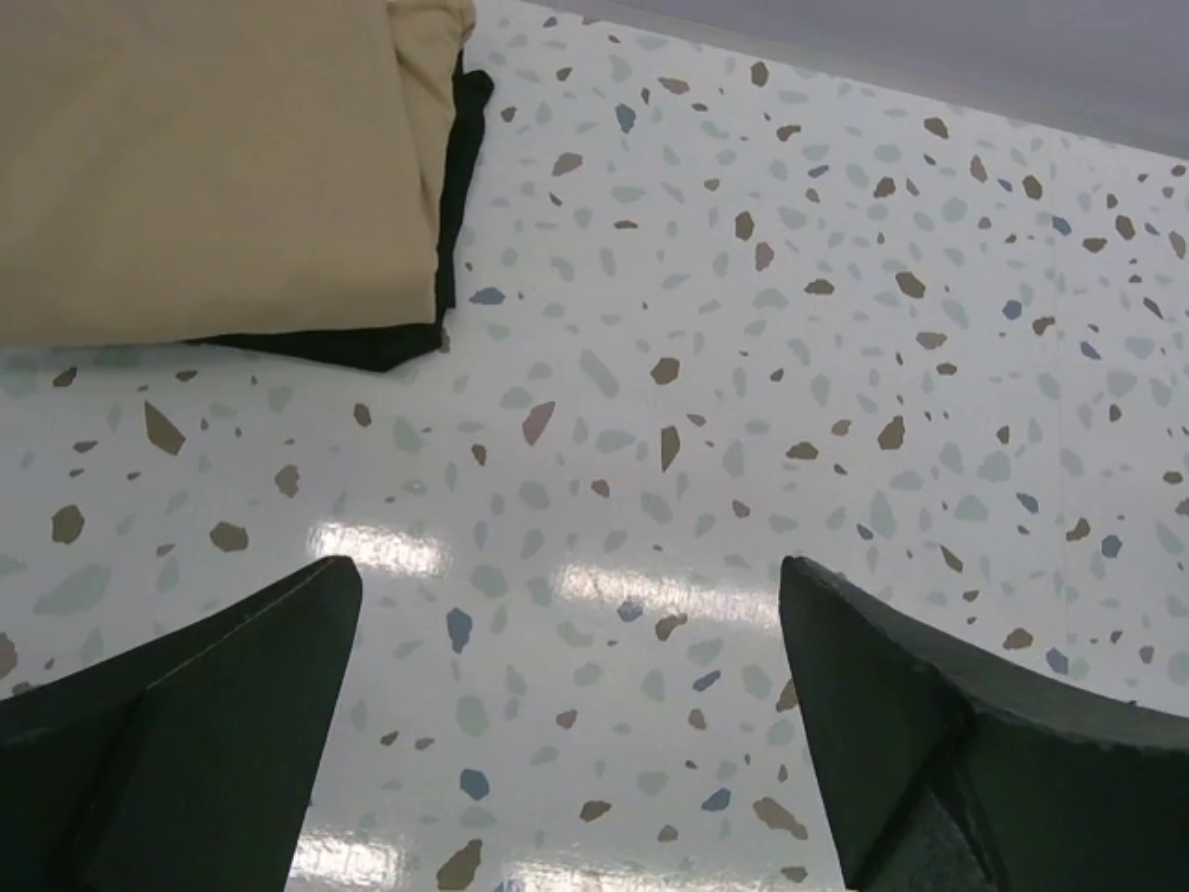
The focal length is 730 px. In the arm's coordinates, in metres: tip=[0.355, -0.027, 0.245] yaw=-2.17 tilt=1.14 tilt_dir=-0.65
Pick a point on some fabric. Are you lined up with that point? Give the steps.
Fabric: pixel (220, 166)
Spot straight below the gripper: (528, 632)
Offset right in the picture ≈ -0.158 m
Offset up in the picture ≈ 0.212 m
Picture right, in the arm's axes = (cos(yaw), sin(yaw)) = (cos(-2.17), sin(-2.17)) = (-0.564, -0.826)
Picture up, in the arm's axes = (-sin(yaw), cos(yaw)) = (0.826, -0.564)
Move = offset right · picture right + offset up · picture up = -0.158 · (-0.564, -0.826) + 0.212 · (0.826, -0.564) = (0.264, 0.011) m
Goal = tip + move = (0.355, -0.027) + (0.264, 0.011) = (0.619, -0.016) m
Length of the move = √(0.264² + 0.011²) = 0.264 m
Lined up (within 0.02 m)? 0.264 ≥ 0.02, so no
